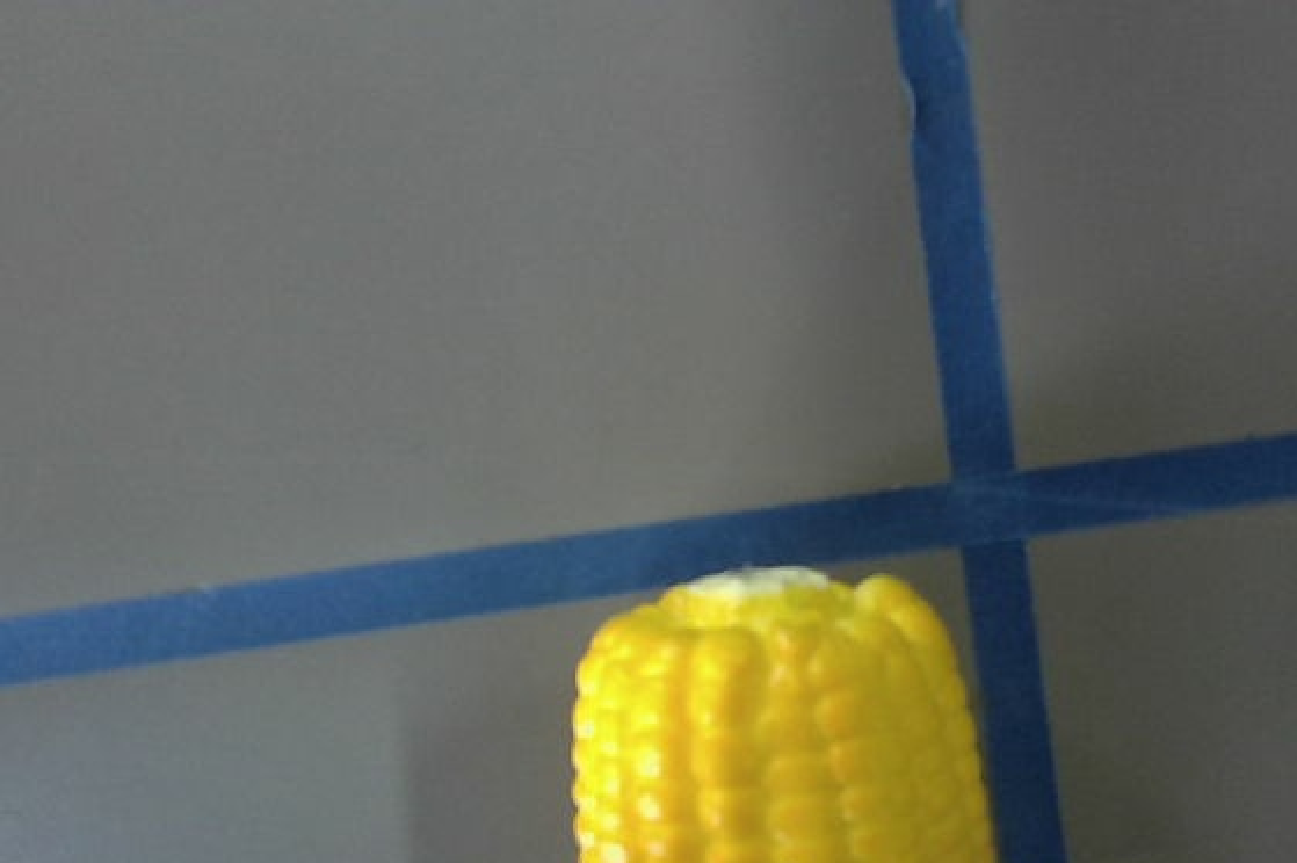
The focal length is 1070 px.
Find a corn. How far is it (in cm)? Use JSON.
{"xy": [785, 857], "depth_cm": 11.7}
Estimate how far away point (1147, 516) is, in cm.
16.2
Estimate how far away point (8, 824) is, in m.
0.159
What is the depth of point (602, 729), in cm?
12.3
